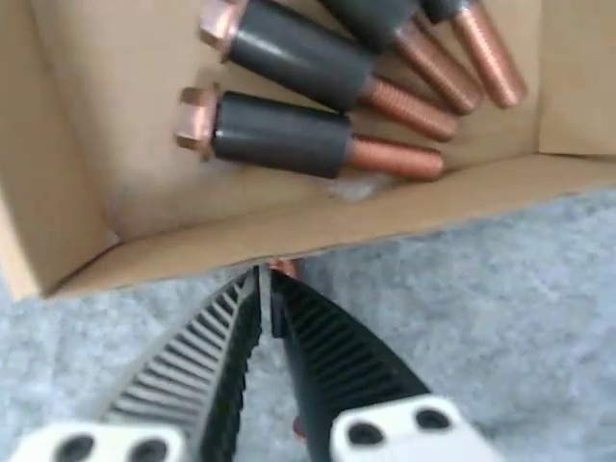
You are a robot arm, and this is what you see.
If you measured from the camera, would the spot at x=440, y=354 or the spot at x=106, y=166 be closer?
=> the spot at x=106, y=166
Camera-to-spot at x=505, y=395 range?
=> about 153 mm
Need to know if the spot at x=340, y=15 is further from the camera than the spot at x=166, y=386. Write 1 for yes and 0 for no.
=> 1
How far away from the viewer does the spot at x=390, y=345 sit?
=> about 148 mm
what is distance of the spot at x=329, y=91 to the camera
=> about 113 mm
